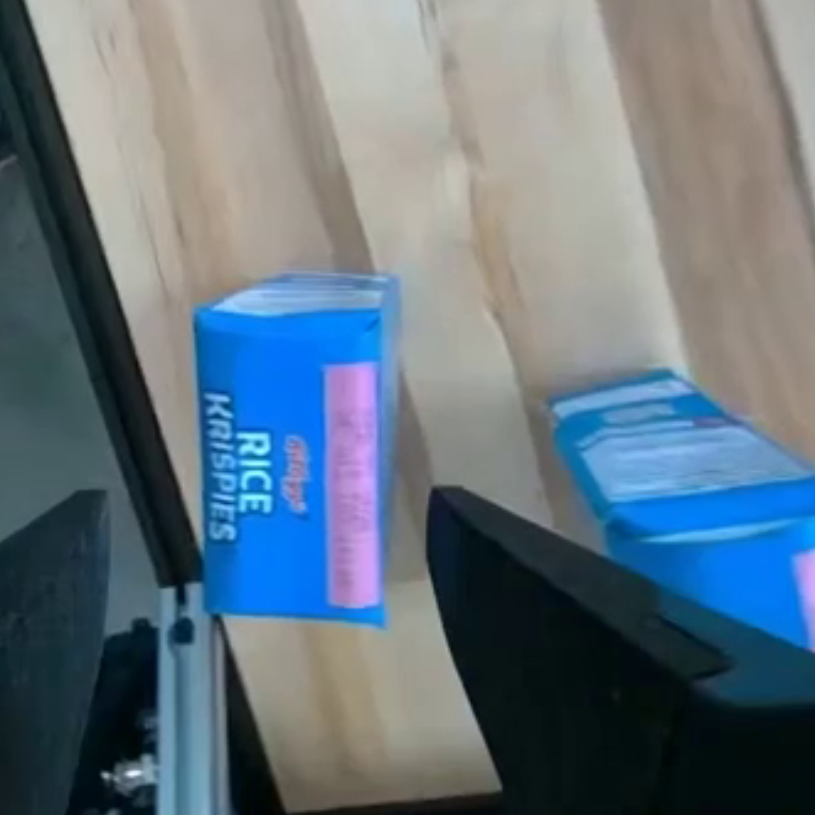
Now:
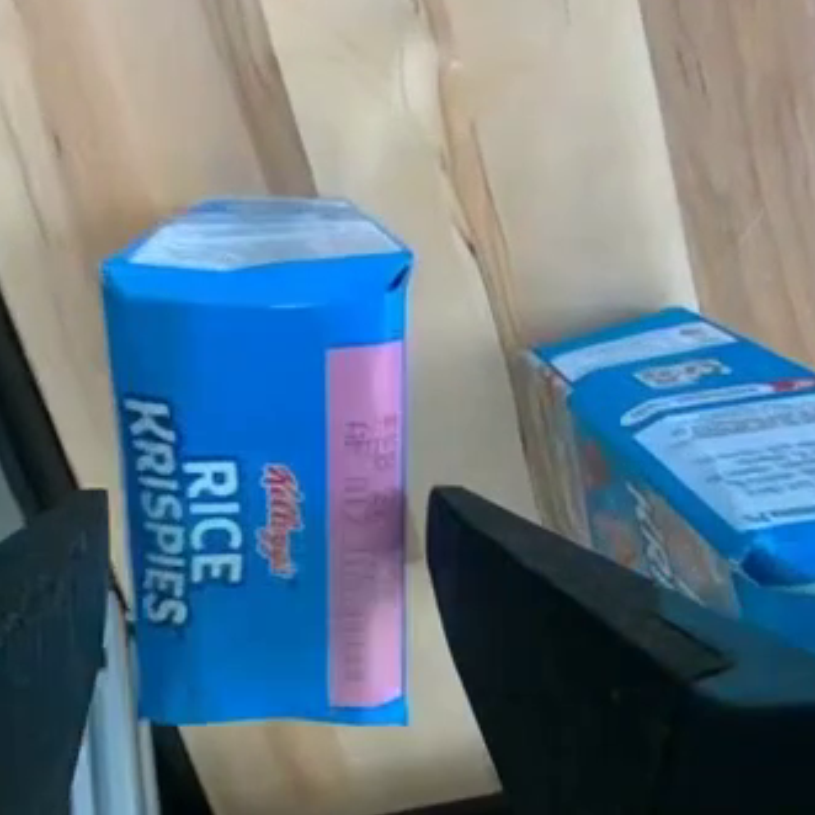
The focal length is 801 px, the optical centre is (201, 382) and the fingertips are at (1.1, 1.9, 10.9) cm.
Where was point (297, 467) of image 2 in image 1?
[307, 439]
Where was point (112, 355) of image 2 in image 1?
[198, 369]
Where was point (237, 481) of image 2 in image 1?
[270, 446]
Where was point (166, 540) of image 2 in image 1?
[224, 483]
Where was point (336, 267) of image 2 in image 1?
[339, 316]
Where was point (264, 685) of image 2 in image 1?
[285, 588]
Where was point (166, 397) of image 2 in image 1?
[228, 391]
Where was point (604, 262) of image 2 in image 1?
[607, 331]
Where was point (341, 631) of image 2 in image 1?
[335, 552]
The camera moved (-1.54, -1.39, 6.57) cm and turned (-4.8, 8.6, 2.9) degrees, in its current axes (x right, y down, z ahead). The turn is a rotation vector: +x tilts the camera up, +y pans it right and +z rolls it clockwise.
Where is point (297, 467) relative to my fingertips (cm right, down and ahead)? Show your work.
In image 1: (307, 439)
Lens distortion: small
Corrected for the turn = (307, 439) rotated by (4.8, -8.6, -2.9) degrees = (187, 369)
Shift in x = 187 - 297 = -110 px
Pixels from centre = 187 - 201 = -14 px
Depth = (focal length × move right - pixels from centre × move ahead) / shift = (801 × (-1.54) - (-14) × 6.57) / (-110) = (-1233.54 - (-91.98)) / (-110) = -1141.56 / (-110) = 10.4 cm
Right of the camera = (x - centre x) × depth / focal length = (297 - 201) × 10.4 / 801 = 1.2 cm
Down from the camera = (y - centre y) × depth / focal length = (467 - 382) × 10.4 / 801 = 1.1 cm
Offset = (right, down, depth) - fingertips = (1.2, 1.1, 10.4) - (1.1, 1.9, 10.9) = (0.1, -0.8, -0.5) cm
Would closing now pinch that exact spot? yes
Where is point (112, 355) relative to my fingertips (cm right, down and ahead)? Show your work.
In image 1: (198, 369)
Lens distortion: small
Corrected for the turn = (198, 369) rotated by (4.8, -8.6, -2.9) degrees = (74, 304)
Shift in y = 304 - 355 = -51 px
Pixels from centre = 304 - 382 = -78 px
Depth = (focal length × move down - pixels from centre × move ahead) / shift = (801 × (-1.39) - (-78) × 6.57) / (-51) = (-1113.39 - (-512.46)) / (-51) = -600.93 / (-51) = 11.8 cm
Right of the camera = (x - centre x) × depth / focal length = (112 - 201) × 11.8 / 801 = -1.3 cm
Down from the camera = (y - centre y) × depth / focal length = (355 - 382) × 11.8 / 801 = -0.4 cm
Offset = (right, down, depth) - fingertips = (-1.3, -0.4, 11.8) - (1.1, 1.9, 10.9) = (-2.4, -2.3, 0.9) cm
Would closing now pinch that exact spot? no
